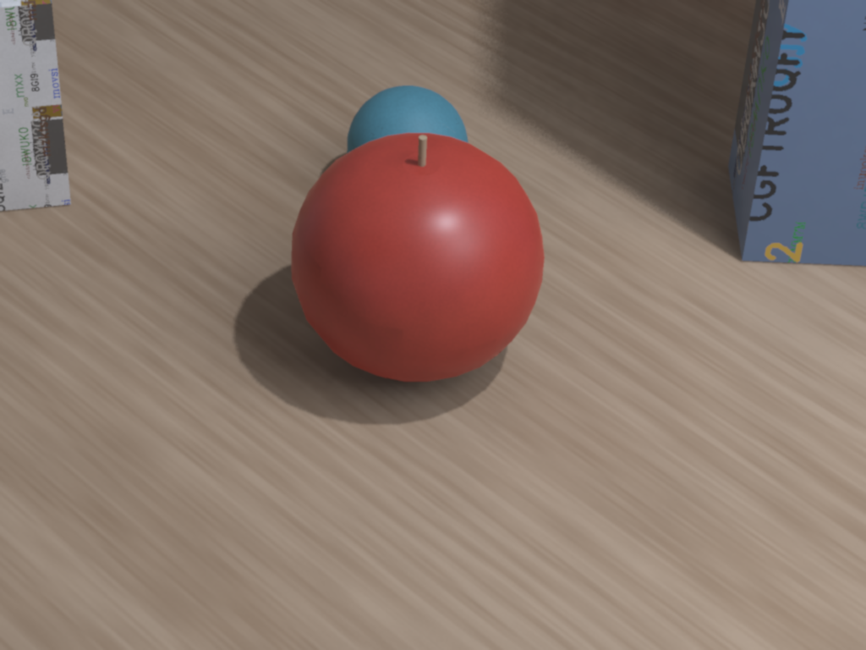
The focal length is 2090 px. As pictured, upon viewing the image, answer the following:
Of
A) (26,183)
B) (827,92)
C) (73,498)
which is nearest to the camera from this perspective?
(73,498)

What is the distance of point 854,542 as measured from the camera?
632mm

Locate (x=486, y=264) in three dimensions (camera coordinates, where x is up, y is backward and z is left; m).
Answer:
(0.018, -0.632, -0.016)

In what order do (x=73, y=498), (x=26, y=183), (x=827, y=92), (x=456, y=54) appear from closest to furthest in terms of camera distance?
(x=73, y=498) < (x=827, y=92) < (x=26, y=183) < (x=456, y=54)

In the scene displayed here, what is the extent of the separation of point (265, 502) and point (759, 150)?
0.21m

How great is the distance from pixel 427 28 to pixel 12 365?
24.3cm

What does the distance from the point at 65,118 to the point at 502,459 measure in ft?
0.77

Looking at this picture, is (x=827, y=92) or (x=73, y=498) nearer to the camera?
(x=73, y=498)

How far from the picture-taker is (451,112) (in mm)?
726

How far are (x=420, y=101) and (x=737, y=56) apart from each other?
16.5 cm

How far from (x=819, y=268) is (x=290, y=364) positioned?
0.19 meters

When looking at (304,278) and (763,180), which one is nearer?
(304,278)

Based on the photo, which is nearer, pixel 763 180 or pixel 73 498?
pixel 73 498

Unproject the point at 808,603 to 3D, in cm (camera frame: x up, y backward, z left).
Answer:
(-8.1, -61.3, -11.0)

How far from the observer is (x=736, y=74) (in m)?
0.81

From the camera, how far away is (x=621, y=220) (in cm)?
74.4

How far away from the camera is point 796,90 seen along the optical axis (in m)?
0.68

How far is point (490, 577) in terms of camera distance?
61.5cm

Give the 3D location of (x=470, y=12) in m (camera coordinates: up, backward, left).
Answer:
(0.126, -0.841, -0.015)

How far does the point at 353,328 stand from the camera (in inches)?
25.18

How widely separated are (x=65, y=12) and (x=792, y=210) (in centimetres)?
30.5

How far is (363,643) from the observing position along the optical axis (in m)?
0.59

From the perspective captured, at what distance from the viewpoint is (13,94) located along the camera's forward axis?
70.2 cm
